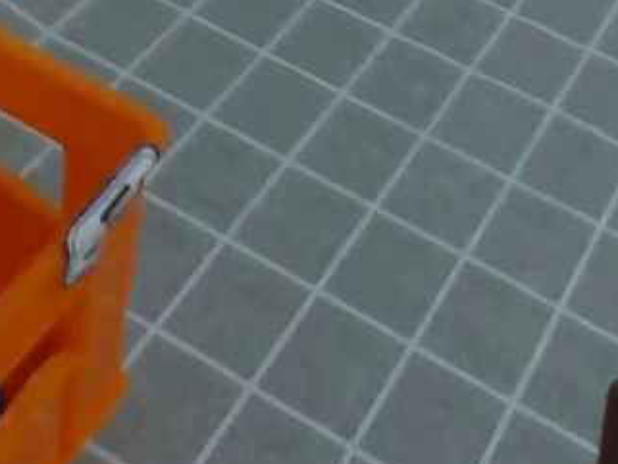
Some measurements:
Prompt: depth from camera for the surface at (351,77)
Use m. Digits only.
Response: 0.522

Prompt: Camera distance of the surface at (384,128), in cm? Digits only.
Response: 50.7

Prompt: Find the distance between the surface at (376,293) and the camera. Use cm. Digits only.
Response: 45.1

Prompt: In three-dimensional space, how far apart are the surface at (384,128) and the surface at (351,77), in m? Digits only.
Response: 0.031

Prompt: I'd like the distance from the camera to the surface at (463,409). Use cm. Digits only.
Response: 42.6

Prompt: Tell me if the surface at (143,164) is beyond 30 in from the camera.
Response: no

